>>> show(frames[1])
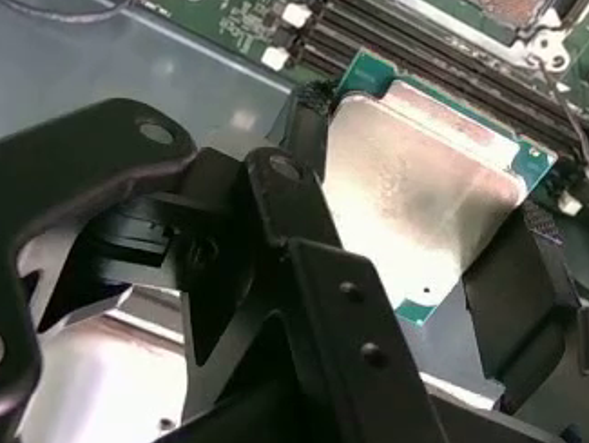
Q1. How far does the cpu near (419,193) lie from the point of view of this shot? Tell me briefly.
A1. 14.8cm.

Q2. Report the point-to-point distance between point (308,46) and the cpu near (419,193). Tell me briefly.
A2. Around 16.7cm.

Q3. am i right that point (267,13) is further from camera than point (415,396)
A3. Yes.

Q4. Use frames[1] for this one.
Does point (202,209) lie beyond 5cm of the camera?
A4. Yes.

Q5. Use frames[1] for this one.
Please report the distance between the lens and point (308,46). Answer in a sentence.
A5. Point (308,46) sits about 30.0cm away.

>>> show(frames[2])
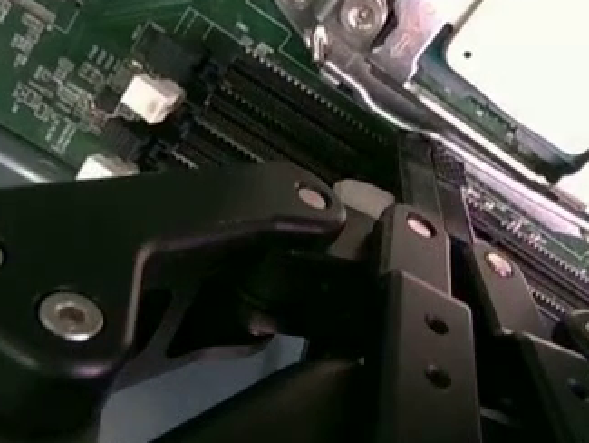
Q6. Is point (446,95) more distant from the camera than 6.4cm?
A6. Yes.

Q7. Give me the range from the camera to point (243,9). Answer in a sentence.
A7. Its depth is about 14.4cm.

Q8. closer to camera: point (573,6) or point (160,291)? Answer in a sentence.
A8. That's point (160,291).

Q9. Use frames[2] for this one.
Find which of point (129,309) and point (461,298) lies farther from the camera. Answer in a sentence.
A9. The more distant is point (461,298).

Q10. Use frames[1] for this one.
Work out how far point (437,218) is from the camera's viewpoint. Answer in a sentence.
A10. I'd estimate 15.0cm.

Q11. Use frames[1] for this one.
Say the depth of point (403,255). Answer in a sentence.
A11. Its depth is about 15.2cm.

